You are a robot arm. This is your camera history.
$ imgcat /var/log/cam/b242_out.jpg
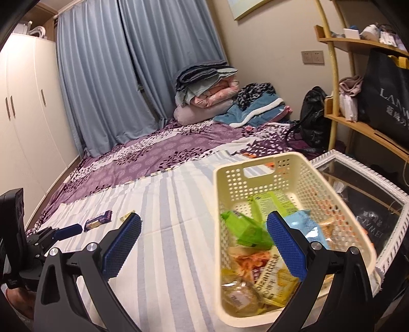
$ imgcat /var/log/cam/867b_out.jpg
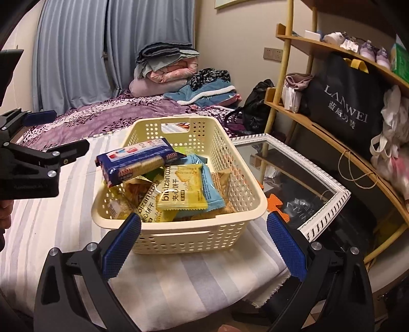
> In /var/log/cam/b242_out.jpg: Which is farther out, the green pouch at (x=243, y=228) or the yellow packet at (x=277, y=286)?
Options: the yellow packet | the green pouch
the green pouch
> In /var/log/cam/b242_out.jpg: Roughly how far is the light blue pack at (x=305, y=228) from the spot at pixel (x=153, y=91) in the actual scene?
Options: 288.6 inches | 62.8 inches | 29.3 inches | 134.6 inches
62.8 inches
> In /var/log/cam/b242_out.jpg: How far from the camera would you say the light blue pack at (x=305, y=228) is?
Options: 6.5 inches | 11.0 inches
6.5 inches
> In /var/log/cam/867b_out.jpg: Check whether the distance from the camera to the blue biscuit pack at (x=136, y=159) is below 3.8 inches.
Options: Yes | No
No
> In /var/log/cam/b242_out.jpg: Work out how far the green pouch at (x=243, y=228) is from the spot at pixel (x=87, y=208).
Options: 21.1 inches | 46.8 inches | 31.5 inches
31.5 inches
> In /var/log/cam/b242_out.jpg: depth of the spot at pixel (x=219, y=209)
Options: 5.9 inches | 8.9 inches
8.9 inches
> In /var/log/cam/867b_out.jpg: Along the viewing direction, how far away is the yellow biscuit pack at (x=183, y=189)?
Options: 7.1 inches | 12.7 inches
7.1 inches
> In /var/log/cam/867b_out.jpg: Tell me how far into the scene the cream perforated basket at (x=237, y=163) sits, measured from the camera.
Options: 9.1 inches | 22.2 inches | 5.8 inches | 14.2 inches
9.1 inches
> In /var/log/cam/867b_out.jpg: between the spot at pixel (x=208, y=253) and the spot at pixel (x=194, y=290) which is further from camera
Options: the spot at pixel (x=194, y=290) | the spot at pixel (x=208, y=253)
the spot at pixel (x=208, y=253)
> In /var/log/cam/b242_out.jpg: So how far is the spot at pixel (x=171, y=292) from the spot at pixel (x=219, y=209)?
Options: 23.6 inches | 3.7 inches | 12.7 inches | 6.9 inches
6.9 inches
